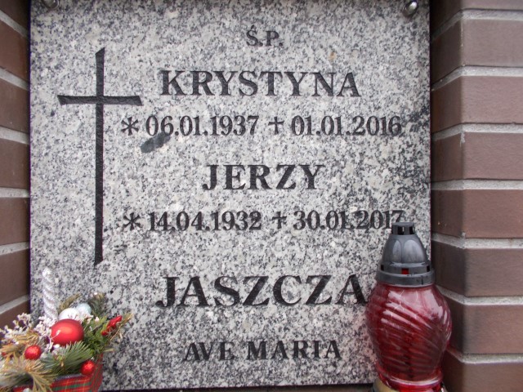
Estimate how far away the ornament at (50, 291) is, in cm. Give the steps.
Edge pixels: (47, 267), (51, 321)
True size ≈ 7.2 cm
Size in pixels = √((51 − 47)² + (321 − 267)²) = 54 px
Focal length ≈ 390 px
Depth = focal length × true size / size in pixels = 390 × 7.2 / 54 = 52.0 cm
